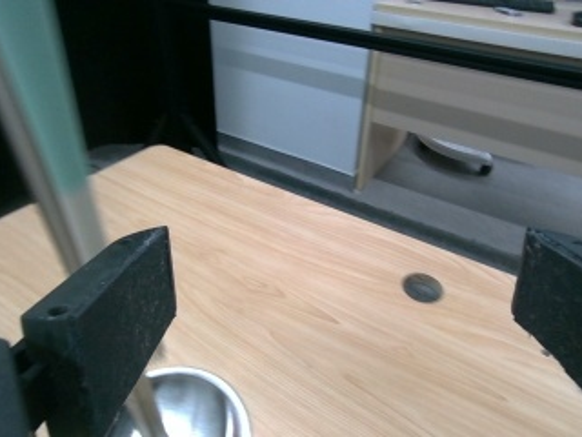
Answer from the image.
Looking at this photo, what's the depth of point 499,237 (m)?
Around 1.427 m.
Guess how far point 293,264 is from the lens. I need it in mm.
501 mm or so.
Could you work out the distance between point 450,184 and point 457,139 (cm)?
37.5 cm
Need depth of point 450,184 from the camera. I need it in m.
It's 1.715 m away.
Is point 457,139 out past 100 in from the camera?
No.
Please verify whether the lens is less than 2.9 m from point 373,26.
Yes.
